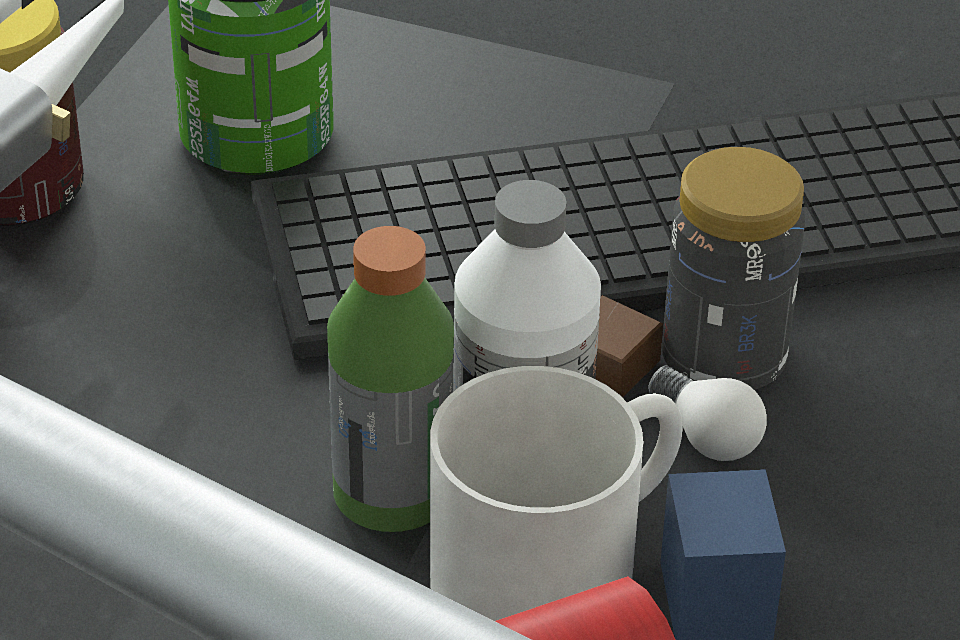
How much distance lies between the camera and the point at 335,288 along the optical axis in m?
1.169

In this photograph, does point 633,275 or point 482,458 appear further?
point 633,275

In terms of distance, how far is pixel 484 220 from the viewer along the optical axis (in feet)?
3.957

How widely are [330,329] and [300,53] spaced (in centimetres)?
24.6

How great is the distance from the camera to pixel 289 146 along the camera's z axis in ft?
4.090

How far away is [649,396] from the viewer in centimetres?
102.3

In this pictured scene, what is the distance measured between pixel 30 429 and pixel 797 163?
0.566 meters

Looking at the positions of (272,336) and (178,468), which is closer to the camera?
(178,468)

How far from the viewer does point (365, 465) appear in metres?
1.040

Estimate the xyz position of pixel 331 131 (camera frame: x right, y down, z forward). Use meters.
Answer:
(-0.079, -0.101, 1.276)

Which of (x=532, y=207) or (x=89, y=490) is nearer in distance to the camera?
(x=89, y=490)

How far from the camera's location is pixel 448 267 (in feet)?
3.878

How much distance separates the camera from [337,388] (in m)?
1.023

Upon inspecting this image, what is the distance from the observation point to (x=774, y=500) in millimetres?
1082

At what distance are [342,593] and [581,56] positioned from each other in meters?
0.690

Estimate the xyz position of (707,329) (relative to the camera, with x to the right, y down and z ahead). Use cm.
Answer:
(10.5, 0.4, 110.5)

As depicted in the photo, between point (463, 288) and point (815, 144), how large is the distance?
30.8 cm
